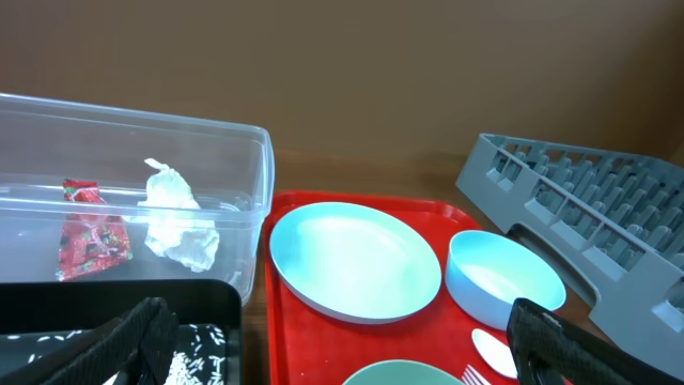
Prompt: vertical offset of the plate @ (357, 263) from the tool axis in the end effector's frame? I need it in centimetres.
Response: The TCP, moving up or down in the end effector's frame to center on the plate @ (357, 263), needs to go 16.6 cm down.

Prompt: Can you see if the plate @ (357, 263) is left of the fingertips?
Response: no

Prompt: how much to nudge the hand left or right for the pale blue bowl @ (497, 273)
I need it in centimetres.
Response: 18.3 cm to the right to line up with the pale blue bowl @ (497, 273).

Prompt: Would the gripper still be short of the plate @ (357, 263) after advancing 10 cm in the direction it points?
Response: yes

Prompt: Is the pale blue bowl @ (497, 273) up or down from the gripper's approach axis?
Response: To aim directly at the pale blue bowl @ (497, 273), the end effector must shift, in its own frame, down.

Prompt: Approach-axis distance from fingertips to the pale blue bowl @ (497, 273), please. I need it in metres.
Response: 0.256 m in the pointing direction.

